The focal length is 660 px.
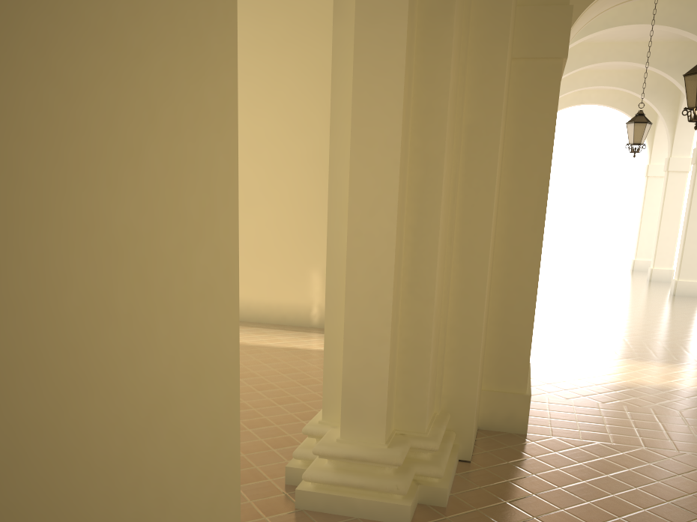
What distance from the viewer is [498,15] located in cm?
543

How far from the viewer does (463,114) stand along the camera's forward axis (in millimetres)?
5521

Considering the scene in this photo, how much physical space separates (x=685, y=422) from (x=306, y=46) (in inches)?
321

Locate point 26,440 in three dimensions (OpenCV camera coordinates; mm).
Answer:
(-179, 99, 356)

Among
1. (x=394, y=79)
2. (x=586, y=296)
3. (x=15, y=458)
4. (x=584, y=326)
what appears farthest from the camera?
(x=586, y=296)

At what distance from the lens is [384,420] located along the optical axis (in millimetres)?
4755

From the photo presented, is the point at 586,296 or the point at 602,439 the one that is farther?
the point at 586,296

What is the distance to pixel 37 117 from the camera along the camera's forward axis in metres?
0.37

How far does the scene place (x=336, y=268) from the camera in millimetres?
5124

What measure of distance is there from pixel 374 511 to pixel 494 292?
2.81 metres

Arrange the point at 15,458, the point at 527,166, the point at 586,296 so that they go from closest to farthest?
the point at 15,458, the point at 527,166, the point at 586,296

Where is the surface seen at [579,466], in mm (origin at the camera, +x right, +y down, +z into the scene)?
(2102, 1851, 5709)

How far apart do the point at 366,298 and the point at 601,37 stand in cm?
1608

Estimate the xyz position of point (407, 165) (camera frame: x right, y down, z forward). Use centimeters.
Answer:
(42, -67, 487)

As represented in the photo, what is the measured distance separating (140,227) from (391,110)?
13.9 ft

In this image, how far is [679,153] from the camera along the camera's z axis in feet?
71.7

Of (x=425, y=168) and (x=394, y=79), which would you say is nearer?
(x=394, y=79)

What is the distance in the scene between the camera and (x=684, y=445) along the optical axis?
6350 mm

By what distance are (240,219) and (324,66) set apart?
2.92 m

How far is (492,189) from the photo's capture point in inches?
218

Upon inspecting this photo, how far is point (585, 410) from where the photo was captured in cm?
742

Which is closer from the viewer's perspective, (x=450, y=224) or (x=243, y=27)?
(x=450, y=224)

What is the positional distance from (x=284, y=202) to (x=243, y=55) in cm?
247
